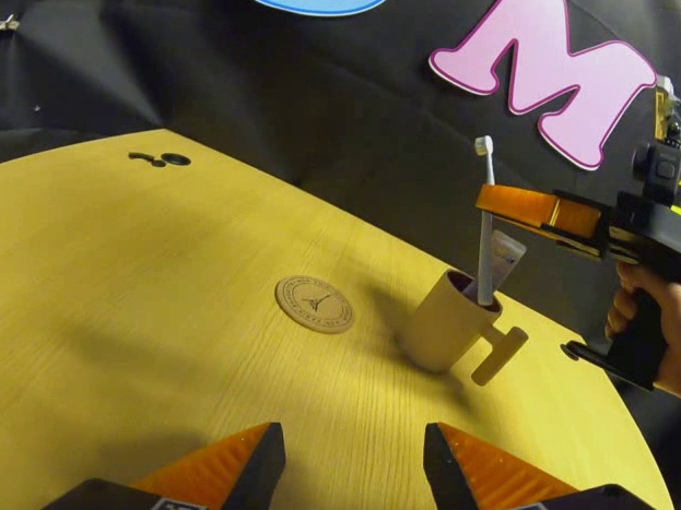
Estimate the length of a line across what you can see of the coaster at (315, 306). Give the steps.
Physical size ≈ 9.2 cm
Edges: (276, 285), (352, 322)
Apparent size = √((352 - 276)² + (322 - 285)²) = 85 px
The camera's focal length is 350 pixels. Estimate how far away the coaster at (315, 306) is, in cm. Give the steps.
Depth = focal length × physical size / apparent size = 350 × 9.2 / 85 = 37.9 cm
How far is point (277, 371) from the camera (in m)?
0.260
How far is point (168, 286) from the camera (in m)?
0.276
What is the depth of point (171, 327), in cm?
24.1
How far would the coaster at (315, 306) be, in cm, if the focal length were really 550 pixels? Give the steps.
Depth = focal length × physical size / apparent size = 550 × 9.2 / 85 = 59.5 cm
